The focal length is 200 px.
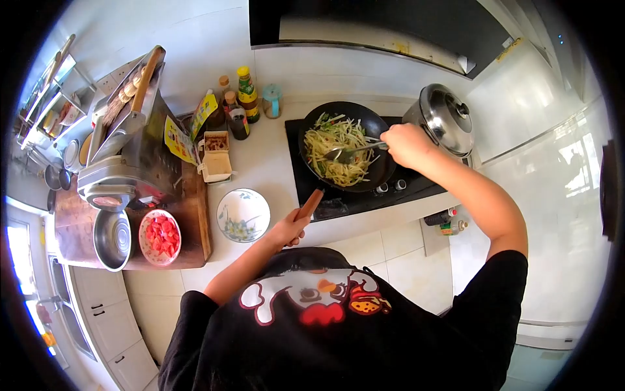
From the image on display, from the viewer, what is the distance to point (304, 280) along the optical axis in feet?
0.821

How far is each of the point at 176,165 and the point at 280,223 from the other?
409 mm

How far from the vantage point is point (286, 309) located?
201mm

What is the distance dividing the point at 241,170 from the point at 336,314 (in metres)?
0.598

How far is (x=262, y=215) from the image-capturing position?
0.653 metres

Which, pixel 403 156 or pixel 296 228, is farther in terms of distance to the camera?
pixel 296 228

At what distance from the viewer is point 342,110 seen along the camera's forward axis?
678mm

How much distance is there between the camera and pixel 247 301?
21.1 cm

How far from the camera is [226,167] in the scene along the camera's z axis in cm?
64.8

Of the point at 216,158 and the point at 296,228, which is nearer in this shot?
the point at 296,228

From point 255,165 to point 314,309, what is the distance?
57.4 cm

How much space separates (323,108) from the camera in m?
0.658

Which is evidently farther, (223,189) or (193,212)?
(223,189)

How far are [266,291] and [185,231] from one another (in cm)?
50.6

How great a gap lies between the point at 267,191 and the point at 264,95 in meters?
0.347

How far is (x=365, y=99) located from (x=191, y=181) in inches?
31.00

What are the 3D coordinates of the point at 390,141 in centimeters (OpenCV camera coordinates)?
(14.1, -8.9, 32.9)

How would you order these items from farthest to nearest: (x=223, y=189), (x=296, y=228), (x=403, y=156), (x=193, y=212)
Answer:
1. (x=223, y=189)
2. (x=193, y=212)
3. (x=296, y=228)
4. (x=403, y=156)

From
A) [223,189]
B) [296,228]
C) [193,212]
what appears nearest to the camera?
[296,228]

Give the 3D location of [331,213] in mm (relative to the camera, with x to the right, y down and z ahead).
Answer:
(72, 77, 701)

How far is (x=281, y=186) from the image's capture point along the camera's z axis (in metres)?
0.666

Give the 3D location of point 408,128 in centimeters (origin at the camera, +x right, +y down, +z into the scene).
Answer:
(16.7, -10.7, 30.1)

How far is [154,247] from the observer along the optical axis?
0.505 m
